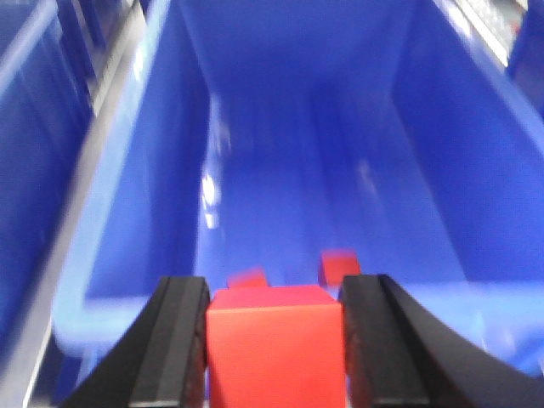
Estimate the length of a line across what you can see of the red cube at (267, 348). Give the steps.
Physical span ≈ 3.1 cm
Edges: (208, 350), (343, 346)
Apparent span = sqrt((343 - 208)^2 + (350 - 346)^2) = 135 px
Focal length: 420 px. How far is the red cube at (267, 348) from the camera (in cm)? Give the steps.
Distance = focal length * physical span / apparent span = 420 * 3.1 / 135 = 9.6 cm
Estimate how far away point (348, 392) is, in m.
0.093
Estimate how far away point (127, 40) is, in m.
0.793
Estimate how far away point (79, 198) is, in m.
0.499
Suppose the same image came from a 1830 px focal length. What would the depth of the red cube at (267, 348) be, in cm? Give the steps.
Distance = focal length * physical span / apparent span = 1830 * 3.1 / 135 = 42.0 cm
